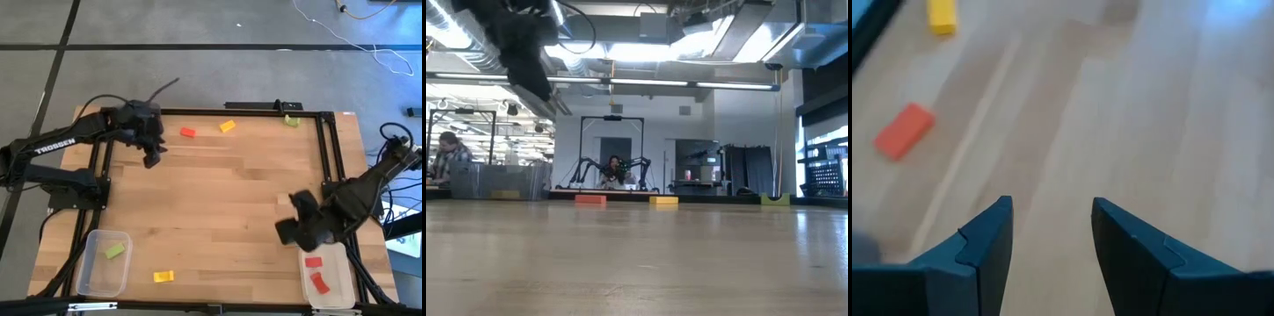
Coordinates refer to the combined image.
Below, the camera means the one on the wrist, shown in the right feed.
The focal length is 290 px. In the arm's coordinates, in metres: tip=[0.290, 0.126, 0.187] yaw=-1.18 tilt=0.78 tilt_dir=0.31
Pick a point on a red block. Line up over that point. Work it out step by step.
Red block: pixel (904, 131)
Going straight down, the gripper lands at: (1024, 258)
Offset right in the image: about -0.126 m
Offset up in the image: about 0.123 m
Image right, in the arm's axes = (cos(yaw), sin(yaw)) = (cos(-1.18), sin(-1.18)) = (0.381, -0.925)
Image up, in the arm's axes = (-sin(yaw), cos(yaw)) = (0.925, 0.381)
Move = offset right * image right + offset up * image up = -0.126 * (0.381, -0.925) + 0.123 * (0.925, 0.381) = (0.066, 0.163) m
New position = tip + move = (0.290, 0.126) + (0.066, 0.163) = (0.356, 0.289) m
Distance to move = sqrt(0.066^2 + 0.163^2) = 0.176 m
Lined up already (within 0.02 m)? 0.176 >= 0.02, so no
